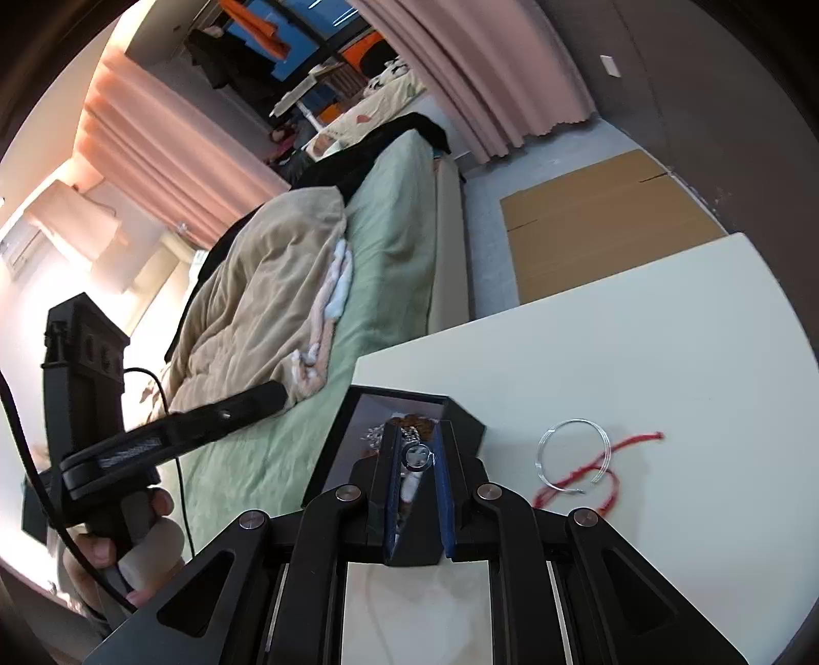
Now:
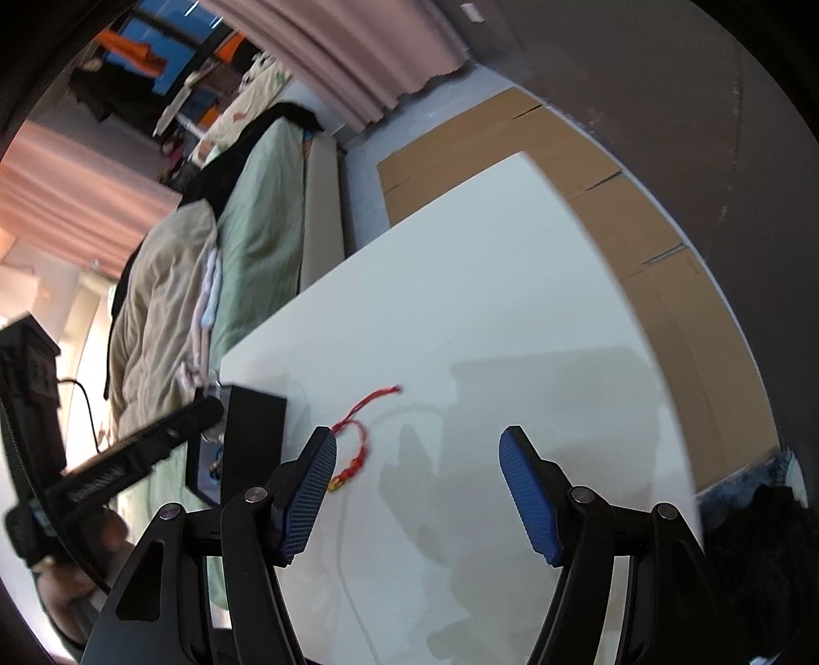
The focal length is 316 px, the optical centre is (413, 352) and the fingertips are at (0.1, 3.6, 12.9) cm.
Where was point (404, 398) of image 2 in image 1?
[665, 448]
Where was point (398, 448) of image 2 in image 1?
[661, 503]
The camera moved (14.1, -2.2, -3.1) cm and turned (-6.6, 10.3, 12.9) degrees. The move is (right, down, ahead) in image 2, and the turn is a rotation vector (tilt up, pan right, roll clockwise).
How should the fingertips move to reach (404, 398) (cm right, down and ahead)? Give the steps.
Match in image 1: (665, 448)
Lens distortion: too large to triangulate
Estimated depth ≈ 20.2 cm
Right of the camera = (x - centre x) * depth / focal length = (404 - 413) * 20.2 / 316 = -0.6 cm
Down from the camera = (y - centre y) * depth / focal length = (398 - 352) * 20.2 / 316 = 2.9 cm
From the fingertips = (right, down, depth) - fingertips = (-0.6, 2.9, 20.2) - (0.1, 3.6, 12.9) = (-0.7, -0.7, 7.3) cm
Between the fingers? no
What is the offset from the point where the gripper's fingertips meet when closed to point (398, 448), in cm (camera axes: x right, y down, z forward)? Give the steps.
Match in image 1: (661, 503)
Lens distortion: too large to triangulate
Estimated depth ≈ 19.4 cm
Right of the camera ≈ -1.0 cm
Down from the camera ≈ 6.1 cm
From the fingertips = (right, down, depth) - fingertips = (-1.0, 6.1, 19.4) - (0.1, 3.6, 12.9) = (-1.1, 2.5, 6.5) cm
Between the fingers? no
